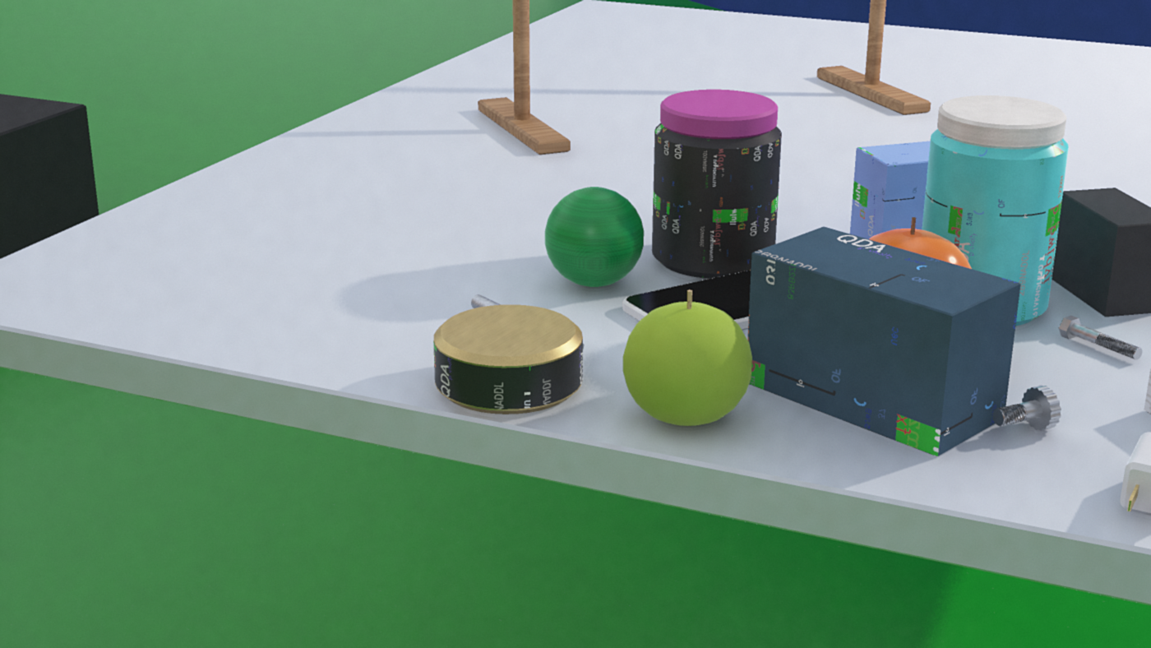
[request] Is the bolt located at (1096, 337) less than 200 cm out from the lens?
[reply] Yes
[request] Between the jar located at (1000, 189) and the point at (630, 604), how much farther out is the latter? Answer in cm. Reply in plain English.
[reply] The extra depth of the point at (630, 604) over the jar located at (1000, 189) is 85.6 cm.
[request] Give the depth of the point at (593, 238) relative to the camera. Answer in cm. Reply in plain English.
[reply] The depth of the point at (593, 238) is 100.5 cm.
